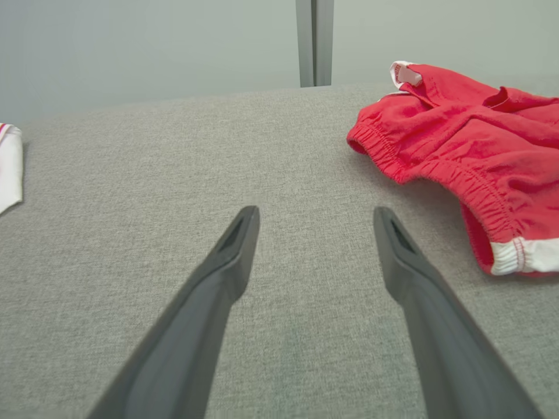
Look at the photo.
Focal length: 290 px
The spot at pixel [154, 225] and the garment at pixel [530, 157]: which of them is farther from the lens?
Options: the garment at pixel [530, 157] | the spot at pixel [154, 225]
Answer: the spot at pixel [154, 225]
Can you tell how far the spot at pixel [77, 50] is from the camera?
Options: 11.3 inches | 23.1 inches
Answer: 23.1 inches
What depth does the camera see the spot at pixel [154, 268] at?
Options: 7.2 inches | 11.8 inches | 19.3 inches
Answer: 7.2 inches
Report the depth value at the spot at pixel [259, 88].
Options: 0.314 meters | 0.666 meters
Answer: 0.666 meters
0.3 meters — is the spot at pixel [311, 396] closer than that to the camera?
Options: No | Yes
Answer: Yes
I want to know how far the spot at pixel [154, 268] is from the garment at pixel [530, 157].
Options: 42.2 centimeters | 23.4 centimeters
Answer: 23.4 centimeters
